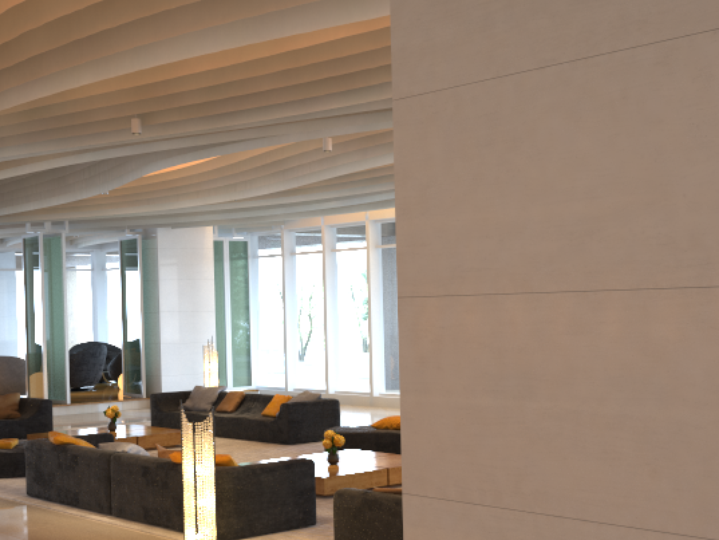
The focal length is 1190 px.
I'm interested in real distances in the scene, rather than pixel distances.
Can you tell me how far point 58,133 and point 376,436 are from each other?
522 centimetres

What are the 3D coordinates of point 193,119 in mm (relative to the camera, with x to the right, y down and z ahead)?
(-1500, -1358, 11067)

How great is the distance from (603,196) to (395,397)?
18877 mm

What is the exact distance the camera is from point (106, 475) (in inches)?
431

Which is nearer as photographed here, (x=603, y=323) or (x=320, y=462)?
(x=603, y=323)

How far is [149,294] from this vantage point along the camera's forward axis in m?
23.8

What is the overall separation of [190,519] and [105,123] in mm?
4394

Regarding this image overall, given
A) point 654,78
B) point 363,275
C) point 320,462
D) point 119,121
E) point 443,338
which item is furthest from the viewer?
point 363,275

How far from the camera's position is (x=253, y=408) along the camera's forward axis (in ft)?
58.8

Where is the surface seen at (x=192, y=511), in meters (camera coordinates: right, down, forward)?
(-1.23, 1.78, 8.81)

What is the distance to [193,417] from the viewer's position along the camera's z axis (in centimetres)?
1804

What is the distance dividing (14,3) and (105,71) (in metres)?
0.88

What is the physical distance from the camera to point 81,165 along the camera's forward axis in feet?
52.2

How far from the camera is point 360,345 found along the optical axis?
22.9 meters

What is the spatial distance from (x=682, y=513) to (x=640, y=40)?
47.7 inches

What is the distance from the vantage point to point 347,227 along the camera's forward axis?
23234mm

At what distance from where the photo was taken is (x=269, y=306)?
2531 centimetres

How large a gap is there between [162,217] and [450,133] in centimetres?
1894

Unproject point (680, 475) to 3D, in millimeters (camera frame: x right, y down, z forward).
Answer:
(810, 516, 2922)

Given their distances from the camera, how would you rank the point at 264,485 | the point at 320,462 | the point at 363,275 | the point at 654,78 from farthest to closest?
the point at 363,275 > the point at 320,462 > the point at 264,485 > the point at 654,78

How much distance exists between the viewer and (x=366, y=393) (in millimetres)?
22659

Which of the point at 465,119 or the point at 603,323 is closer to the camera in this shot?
the point at 603,323

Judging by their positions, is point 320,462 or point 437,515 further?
point 320,462
